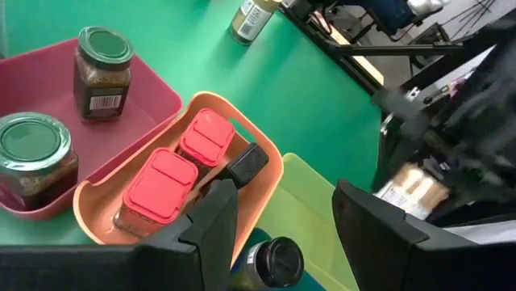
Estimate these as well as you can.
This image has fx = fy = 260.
The sideways correction needed to align the end effector with the orange tray @ column 97, row 197 is 17 centimeters to the left.
Only counting the approach direction, the pink tray @ column 36, row 73 is forward of the fingertip plane by 17 centimeters.
The dark jar @ column 105, row 52 lies roughly 22 centimeters from the fingertips.
I need to move sideways to line up with the pink tray @ column 36, row 73, and the move is 24 centimeters to the left.
